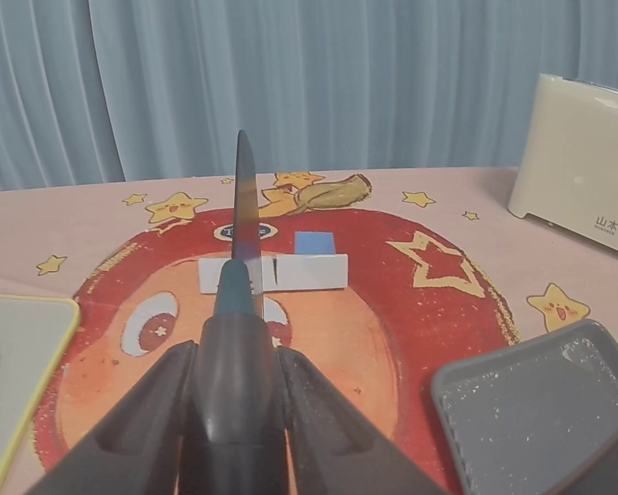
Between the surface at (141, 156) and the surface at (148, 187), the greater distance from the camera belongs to the surface at (141, 156).
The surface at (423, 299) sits 22.5 cm from the camera.
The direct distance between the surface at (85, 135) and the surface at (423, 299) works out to 111.9 cm.
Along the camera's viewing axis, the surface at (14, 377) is 12.9 cm out.
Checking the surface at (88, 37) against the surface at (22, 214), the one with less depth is the surface at (22, 214).
